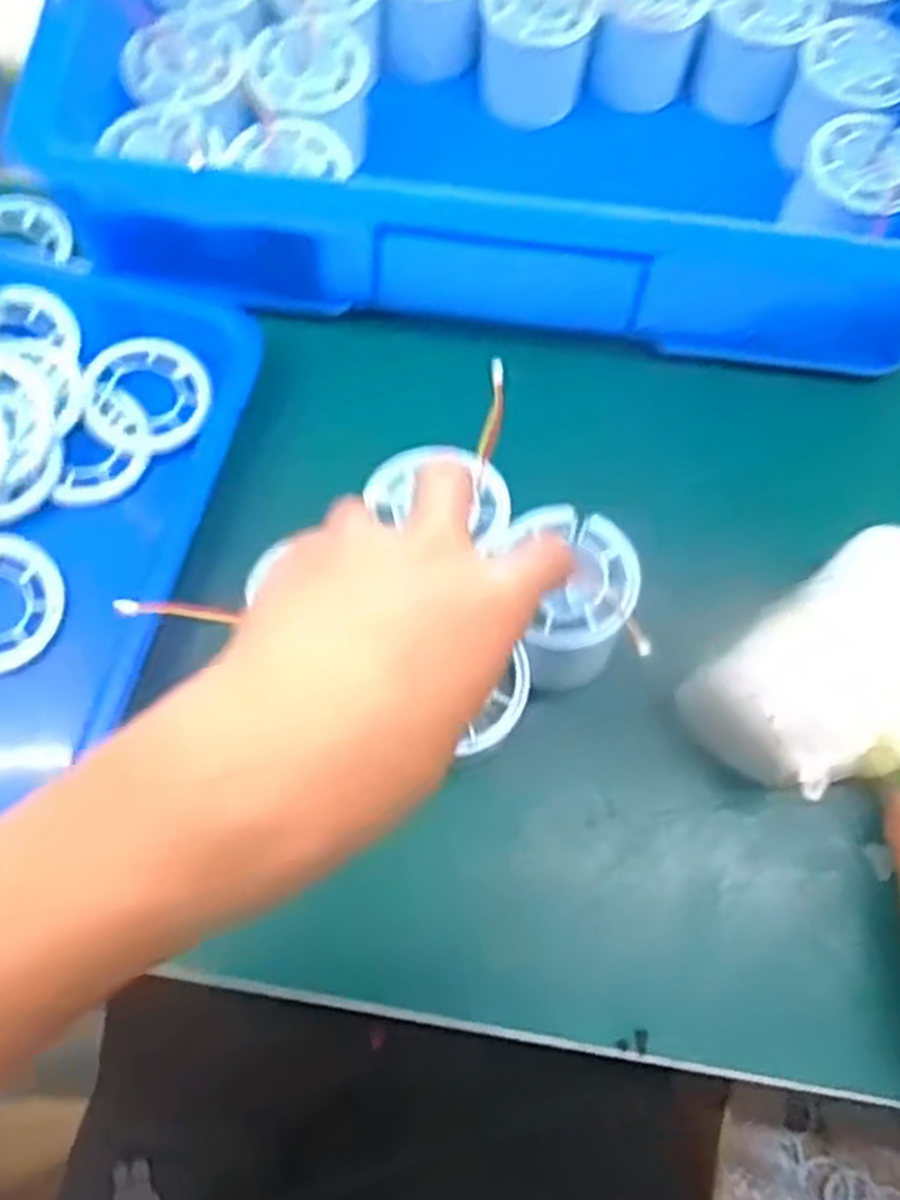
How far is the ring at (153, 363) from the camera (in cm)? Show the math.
Opposite edges: (106, 348), (196, 434)
Real span ≈ 5.7 cm
Apparent span = √((196 - 106)² + (434 - 348)²) = 124 px
Focal length ≈ 960 px
Depth = focal length · real span / apparent span = 960 · 5.7 / 124 = 44.1 cm
